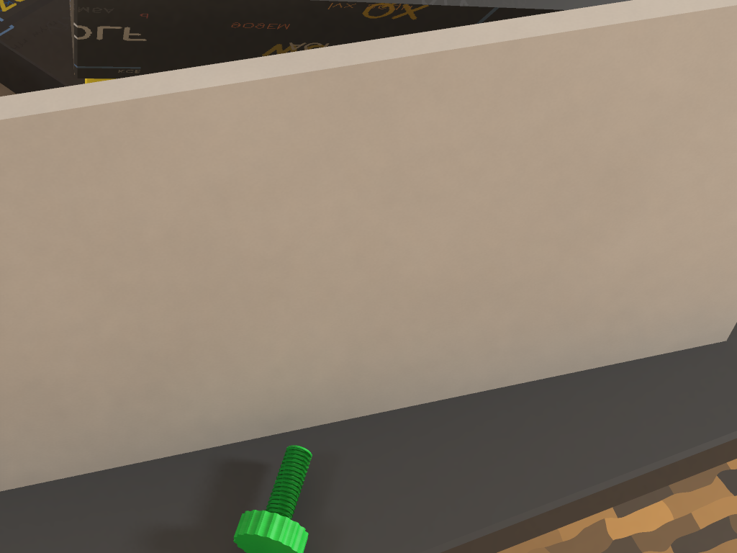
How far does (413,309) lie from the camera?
0.29 meters

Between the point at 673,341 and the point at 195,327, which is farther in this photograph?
the point at 673,341

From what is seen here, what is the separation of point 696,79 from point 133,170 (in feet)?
0.49

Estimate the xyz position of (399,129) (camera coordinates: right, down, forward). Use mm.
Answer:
(8, -38, 229)

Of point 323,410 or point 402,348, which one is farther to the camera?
point 323,410

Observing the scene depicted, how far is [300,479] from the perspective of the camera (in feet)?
1.03

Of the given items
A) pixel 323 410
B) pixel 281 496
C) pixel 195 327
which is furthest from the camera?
pixel 323 410

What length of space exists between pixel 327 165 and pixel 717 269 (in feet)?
0.53

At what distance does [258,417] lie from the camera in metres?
0.33

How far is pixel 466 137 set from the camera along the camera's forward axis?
0.777ft

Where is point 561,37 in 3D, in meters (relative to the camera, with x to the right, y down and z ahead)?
(0.047, -0.058, 0.217)

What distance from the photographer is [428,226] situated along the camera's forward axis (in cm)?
26.2

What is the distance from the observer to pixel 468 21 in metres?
0.25

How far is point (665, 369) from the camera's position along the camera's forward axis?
35.5 cm

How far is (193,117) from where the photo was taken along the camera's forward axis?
211 mm

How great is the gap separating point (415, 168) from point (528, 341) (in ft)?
0.37

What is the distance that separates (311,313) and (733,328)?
0.590 ft

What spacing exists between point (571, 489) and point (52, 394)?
18.4 cm

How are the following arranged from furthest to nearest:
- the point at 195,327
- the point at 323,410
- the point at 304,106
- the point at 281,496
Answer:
the point at 323,410 → the point at 281,496 → the point at 195,327 → the point at 304,106

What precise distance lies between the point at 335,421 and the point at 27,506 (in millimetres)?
116

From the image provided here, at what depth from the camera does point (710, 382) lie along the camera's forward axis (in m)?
0.35

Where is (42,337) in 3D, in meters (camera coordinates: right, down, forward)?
(-0.096, 0.018, 0.262)
